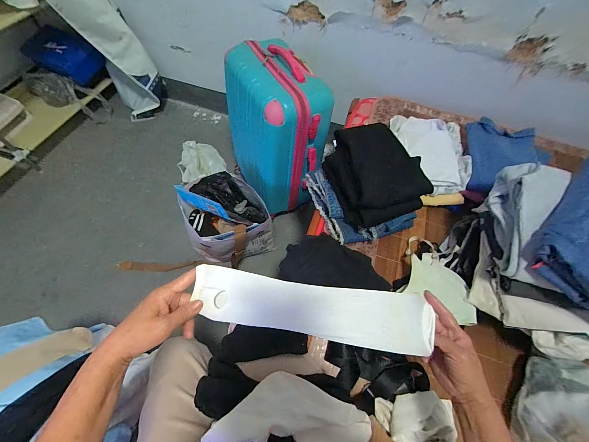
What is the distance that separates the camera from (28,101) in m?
1.299

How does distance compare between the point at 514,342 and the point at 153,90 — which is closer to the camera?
the point at 514,342

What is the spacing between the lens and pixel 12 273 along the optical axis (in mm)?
1044

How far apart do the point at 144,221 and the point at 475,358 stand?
1.310 meters

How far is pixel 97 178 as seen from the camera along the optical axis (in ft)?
4.227

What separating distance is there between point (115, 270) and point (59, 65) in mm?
1107

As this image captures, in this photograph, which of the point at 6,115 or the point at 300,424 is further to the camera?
the point at 6,115

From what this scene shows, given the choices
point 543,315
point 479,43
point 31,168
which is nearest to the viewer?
point 543,315

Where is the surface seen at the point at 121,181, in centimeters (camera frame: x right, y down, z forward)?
(-87.9, -20.3, 129.8)

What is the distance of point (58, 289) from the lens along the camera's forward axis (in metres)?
1.038

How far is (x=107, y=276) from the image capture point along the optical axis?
3.564 ft

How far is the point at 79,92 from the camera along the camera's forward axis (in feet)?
4.463

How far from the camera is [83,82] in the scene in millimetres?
1366

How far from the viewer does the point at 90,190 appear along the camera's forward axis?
1.258m

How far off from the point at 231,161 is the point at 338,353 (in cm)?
112.0

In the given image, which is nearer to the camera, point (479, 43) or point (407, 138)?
point (407, 138)

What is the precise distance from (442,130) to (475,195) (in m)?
0.226

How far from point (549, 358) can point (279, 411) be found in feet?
1.855

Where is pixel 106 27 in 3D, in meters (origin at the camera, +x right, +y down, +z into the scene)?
(-0.823, -0.846, 1.119)

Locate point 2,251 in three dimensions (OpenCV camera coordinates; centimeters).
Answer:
(-123.1, 12.9, 107.4)

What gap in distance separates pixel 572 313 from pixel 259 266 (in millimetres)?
949

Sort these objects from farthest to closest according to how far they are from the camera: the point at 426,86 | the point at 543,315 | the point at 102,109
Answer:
the point at 102,109
the point at 426,86
the point at 543,315

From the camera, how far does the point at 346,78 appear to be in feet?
3.734
